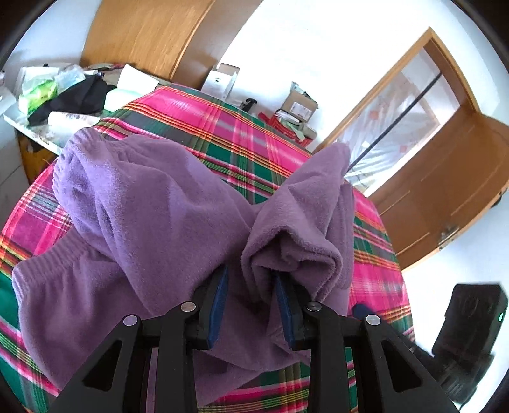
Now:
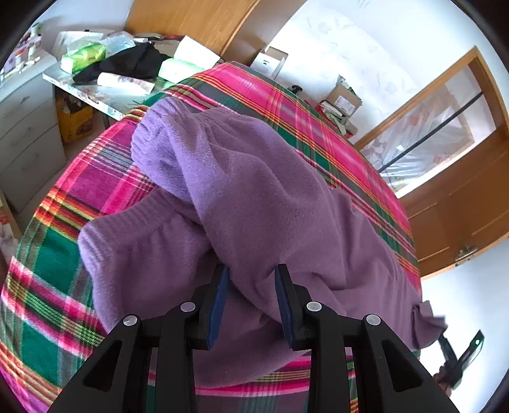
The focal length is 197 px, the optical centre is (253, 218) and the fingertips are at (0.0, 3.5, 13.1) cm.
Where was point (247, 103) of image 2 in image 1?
[176, 125]
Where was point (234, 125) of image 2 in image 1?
[148, 146]
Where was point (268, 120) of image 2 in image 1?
[197, 138]
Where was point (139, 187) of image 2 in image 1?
[62, 229]
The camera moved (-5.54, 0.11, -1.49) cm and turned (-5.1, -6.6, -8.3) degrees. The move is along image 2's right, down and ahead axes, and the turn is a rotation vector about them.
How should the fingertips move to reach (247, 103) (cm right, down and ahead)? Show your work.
Match in image 1: (176, 125)
Lens distortion: too large to triangulate
Depth ≈ 26.9 cm
Right of the camera ≈ -1.0 cm
Down from the camera ≈ -17.9 cm
From the fingertips = (right, down, depth) - fingertips = (-1.0, -17.9, 26.9) - (0.0, 3.5, 13.1) = (-1.0, -21.4, 13.8) cm
Would closing now pinch that exact spot? no
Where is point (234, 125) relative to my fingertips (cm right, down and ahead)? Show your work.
Match in image 1: (148, 146)
Lens distortion: too large to triangulate
Depth ≈ 16.3 cm
Right of the camera ≈ -1.7 cm
Down from the camera ≈ -8.4 cm
From the fingertips = (right, down, depth) - fingertips = (-1.7, -8.4, 16.3) - (0.0, 3.5, 13.1) = (-1.7, -11.9, 3.2) cm
Would closing now pinch that exact spot? no
